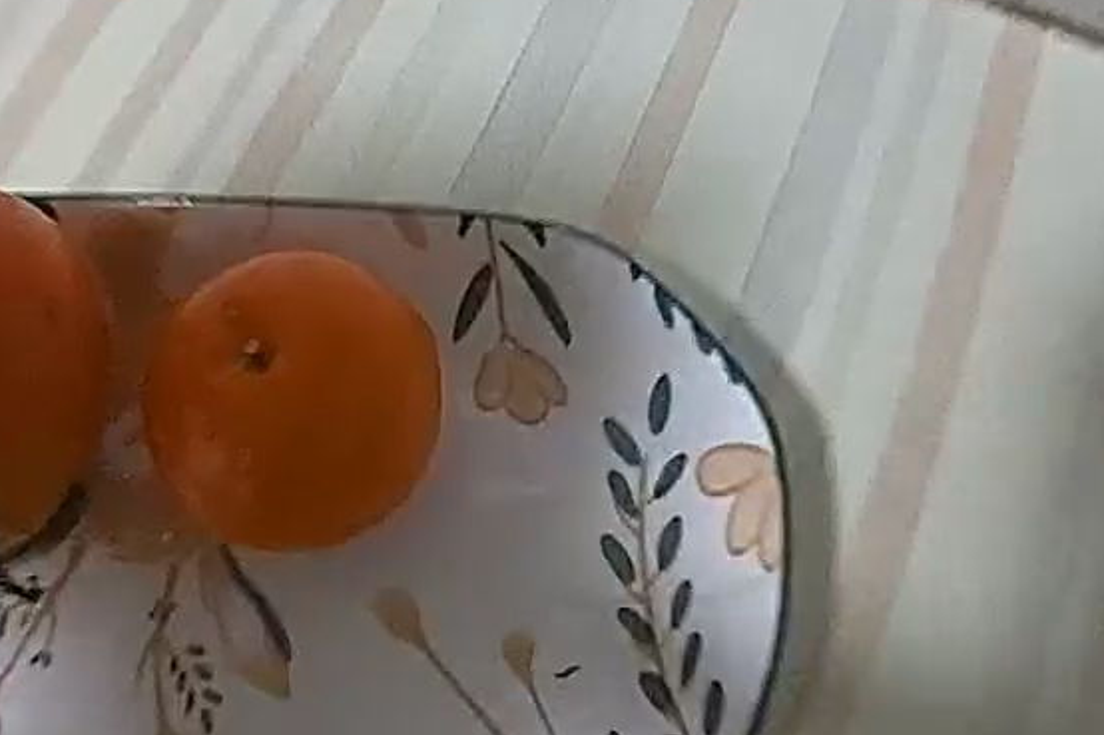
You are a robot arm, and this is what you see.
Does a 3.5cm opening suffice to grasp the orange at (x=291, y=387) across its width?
Nope.

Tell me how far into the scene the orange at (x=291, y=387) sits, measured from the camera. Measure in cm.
Around 23.4cm.

